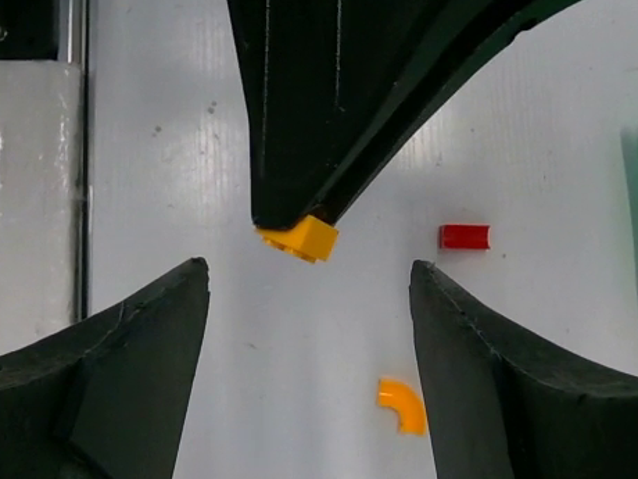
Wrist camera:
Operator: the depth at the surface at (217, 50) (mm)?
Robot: around 377 mm
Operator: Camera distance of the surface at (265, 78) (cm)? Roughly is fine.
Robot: around 14 cm
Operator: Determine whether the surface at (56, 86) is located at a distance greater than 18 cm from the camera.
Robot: yes
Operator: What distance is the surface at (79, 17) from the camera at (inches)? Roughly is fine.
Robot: around 15 in
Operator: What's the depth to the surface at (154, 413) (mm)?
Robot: around 108 mm
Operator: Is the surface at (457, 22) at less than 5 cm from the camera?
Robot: no
